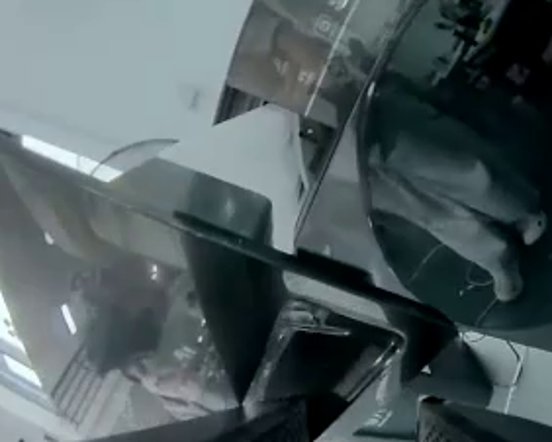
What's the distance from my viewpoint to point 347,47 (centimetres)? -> roughly 26.2 centimetres
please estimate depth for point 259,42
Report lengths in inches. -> roughly 11.2 inches
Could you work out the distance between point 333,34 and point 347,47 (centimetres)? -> roughly 1.9 centimetres
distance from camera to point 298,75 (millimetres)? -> roughly 287 millimetres
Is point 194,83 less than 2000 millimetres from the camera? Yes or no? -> yes
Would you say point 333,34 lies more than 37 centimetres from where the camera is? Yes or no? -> no
